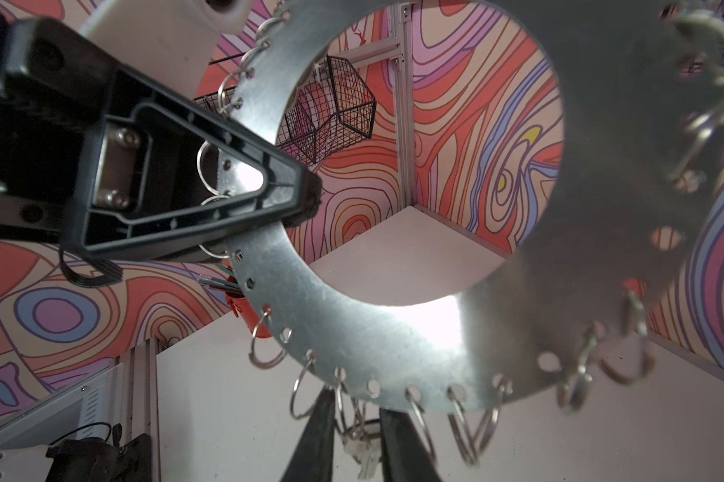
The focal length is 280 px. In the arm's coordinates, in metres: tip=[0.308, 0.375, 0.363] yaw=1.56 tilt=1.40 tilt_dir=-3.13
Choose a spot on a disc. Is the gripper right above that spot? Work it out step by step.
Disc: pixel (359, 330)
Going straight down, the gripper lands at: (357, 404)
Gap right in the image ≈ 0.004 m
Gap up in the image ≈ 0.008 m
Image right, in the arm's axes = (cos(yaw), sin(yaw)) = (cos(1.56), sin(1.56)) = (0.011, 1.000)
Image up, in the arm's axes = (-sin(yaw), cos(yaw)) = (-1.000, 0.011)
Move = gap right · image right + gap up · image up = 0.004 · (0.011, 1.000) + 0.008 · (-1.000, 0.011) = (-0.008, 0.004) m
Goal = tip + move = (0.308, 0.375) + (-0.008, 0.004) = (0.300, 0.379) m
Distance to move = √((-0.008)² + 0.004²) = 0.009 m
Lined up (within 0.02 m)? 0.009 < 0.02, so yes
